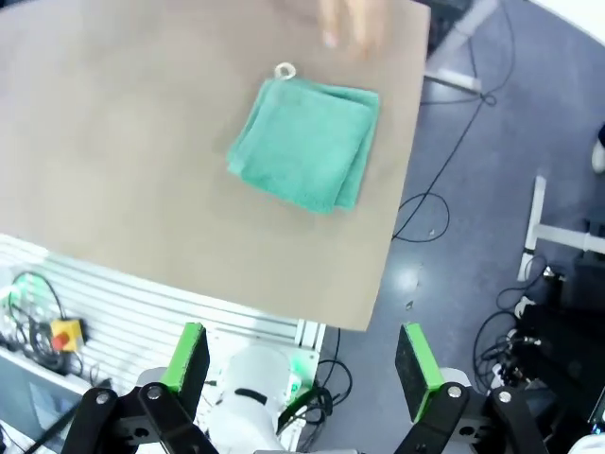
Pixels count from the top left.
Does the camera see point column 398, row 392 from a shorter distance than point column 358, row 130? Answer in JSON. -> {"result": false}
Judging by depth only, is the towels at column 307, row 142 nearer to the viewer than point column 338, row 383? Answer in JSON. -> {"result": true}
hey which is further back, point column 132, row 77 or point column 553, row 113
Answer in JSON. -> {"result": "point column 553, row 113"}
